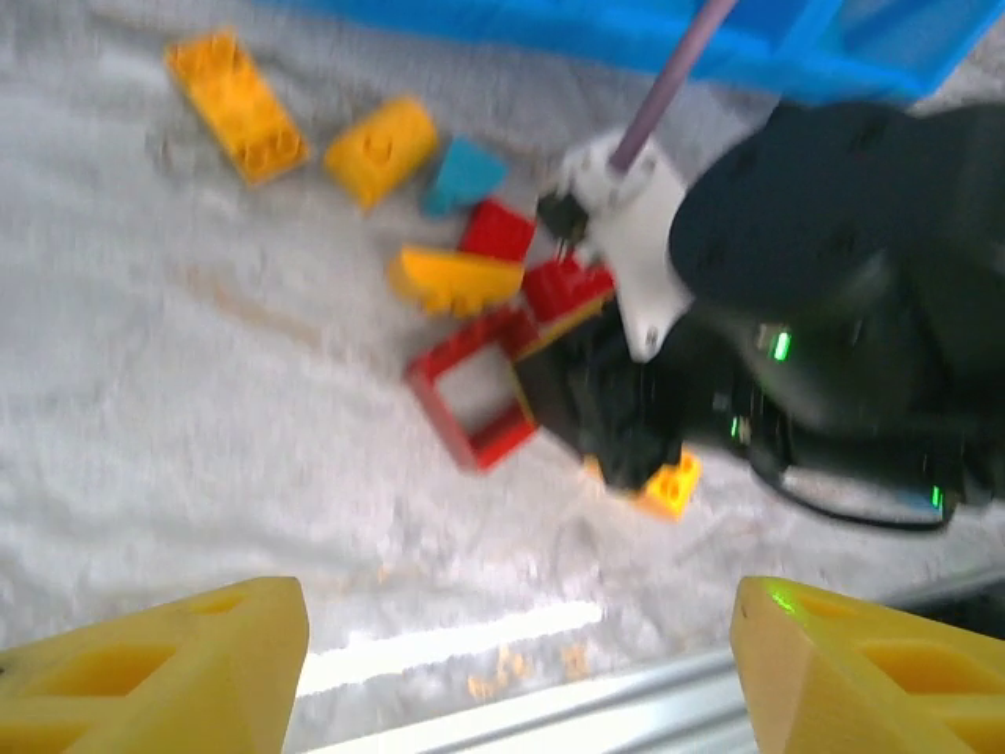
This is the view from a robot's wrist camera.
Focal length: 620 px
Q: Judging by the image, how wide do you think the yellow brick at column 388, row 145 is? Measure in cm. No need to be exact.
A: 3 cm
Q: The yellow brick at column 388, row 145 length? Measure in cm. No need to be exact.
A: 5 cm
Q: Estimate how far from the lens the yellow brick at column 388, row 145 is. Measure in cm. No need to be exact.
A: 28 cm
